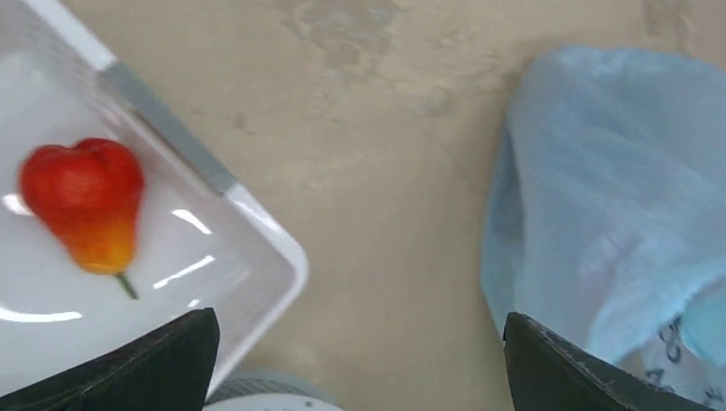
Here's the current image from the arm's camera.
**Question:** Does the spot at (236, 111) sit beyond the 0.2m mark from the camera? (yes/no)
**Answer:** yes

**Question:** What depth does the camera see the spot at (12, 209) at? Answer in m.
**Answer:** 0.296m

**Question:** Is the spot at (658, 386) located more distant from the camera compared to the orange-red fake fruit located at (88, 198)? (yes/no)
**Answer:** yes

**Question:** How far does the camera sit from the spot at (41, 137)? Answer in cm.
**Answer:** 30.4cm

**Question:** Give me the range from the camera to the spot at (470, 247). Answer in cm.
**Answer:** 43.1cm

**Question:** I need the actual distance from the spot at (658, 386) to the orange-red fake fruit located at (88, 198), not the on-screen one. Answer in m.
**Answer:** 0.429m

